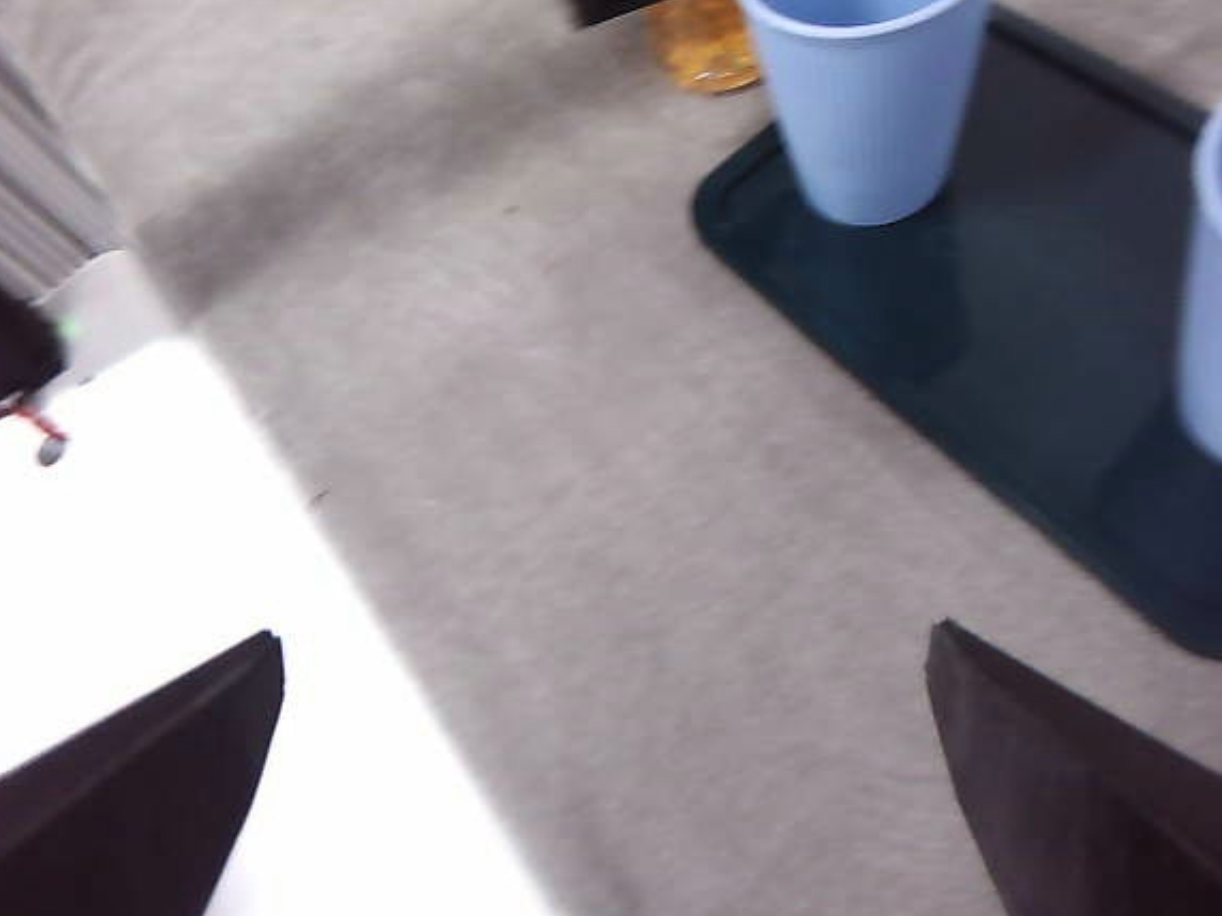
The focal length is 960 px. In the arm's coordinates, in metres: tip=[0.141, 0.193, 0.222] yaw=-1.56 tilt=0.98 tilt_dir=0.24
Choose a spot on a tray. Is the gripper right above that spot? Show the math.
Tray: pixel (974, 343)
Going straight down, the gripper lands at: (822, 882)
Gap right in the picture ≈ 0.076 m
Gap up in the picture ≈ 0.173 m
Picture right, in the arm's axes = (cos(yaw), sin(yaw)) = (cos(-1.56), sin(-1.56)) = (0.011, -1.000)
Picture up, in the arm's axes = (-sin(yaw), cos(yaw)) = (1.000, 0.011)
Move = gap right × picture right + gap up × picture up = 0.076 × (0.011, -1.000) + 0.173 × (1.000, 0.011) = (0.174, -0.074) m
Goal = tip + move = (0.141, 0.193) + (0.174, -0.074) = (0.315, 0.119) m
Length of the move = √(0.174² + (-0.074)²) = 0.189 m
Lined up (within 0.02 m)? 0.189 ≥ 0.02, so no
